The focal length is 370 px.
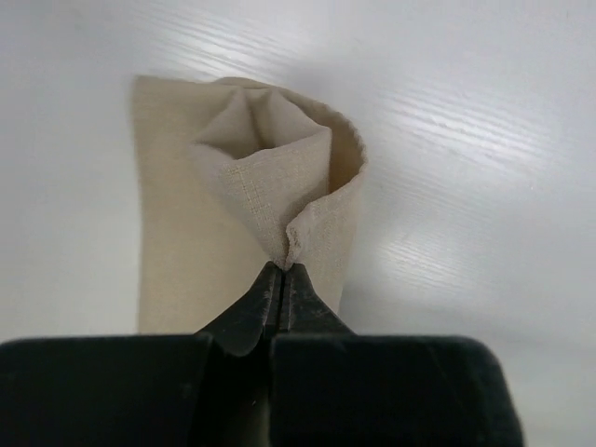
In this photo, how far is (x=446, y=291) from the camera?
32.8 centimetres

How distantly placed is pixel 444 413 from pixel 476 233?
31.1 cm

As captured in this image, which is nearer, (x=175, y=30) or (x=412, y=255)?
(x=175, y=30)

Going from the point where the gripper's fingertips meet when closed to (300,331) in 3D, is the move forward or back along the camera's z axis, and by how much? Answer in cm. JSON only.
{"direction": "back", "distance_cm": 7.2}

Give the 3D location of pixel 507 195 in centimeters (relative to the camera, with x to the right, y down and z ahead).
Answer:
(17.0, -2.8, 29.7)

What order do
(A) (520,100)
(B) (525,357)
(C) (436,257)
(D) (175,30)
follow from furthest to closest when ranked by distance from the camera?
(B) (525,357) > (C) (436,257) > (A) (520,100) > (D) (175,30)

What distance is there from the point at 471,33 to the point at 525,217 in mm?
154

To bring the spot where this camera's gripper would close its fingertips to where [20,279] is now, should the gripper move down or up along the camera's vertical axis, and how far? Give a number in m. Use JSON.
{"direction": "down", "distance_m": 0.029}

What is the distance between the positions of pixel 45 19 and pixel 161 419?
31.4 cm

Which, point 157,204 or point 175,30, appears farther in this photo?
point 157,204

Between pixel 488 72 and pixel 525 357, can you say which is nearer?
pixel 488 72

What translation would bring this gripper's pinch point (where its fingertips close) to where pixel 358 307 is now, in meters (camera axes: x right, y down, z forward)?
(0.058, 0.056, 0.185)

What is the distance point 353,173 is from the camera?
0.279 meters

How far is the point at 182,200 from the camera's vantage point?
11.32 inches

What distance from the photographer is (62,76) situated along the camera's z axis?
0.852ft

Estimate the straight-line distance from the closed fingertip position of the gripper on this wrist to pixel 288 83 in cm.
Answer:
16.8

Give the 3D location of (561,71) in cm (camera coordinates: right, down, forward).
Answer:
(19.0, -11.5, 26.3)

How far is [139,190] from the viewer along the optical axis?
29.1 cm

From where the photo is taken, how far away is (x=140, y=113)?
0.871 ft

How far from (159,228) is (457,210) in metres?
0.248

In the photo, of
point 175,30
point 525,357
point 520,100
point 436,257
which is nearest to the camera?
point 175,30

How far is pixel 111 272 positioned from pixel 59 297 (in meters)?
0.058

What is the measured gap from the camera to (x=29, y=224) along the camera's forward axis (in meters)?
0.302

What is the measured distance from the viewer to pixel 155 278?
12.57 inches

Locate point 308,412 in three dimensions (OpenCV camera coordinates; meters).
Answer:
(0.001, 0.015, 0.030)

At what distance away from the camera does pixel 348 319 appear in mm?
339

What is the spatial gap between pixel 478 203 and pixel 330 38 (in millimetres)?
175
